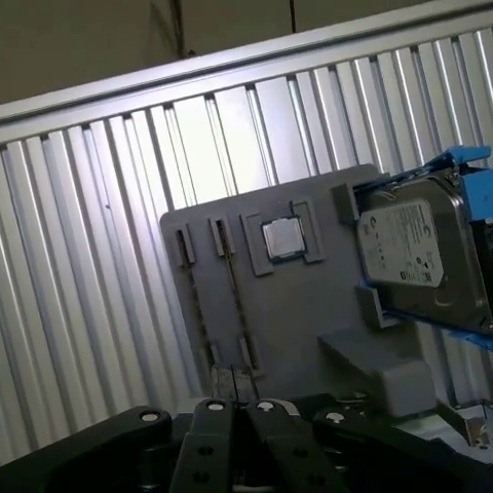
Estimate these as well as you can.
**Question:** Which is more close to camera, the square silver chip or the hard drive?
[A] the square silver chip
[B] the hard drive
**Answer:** B

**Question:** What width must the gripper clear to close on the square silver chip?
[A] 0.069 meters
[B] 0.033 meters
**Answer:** B

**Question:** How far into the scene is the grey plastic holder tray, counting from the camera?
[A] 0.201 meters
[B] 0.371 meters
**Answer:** B

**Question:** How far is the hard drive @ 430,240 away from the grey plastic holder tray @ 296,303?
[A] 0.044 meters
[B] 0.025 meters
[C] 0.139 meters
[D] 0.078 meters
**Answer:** C

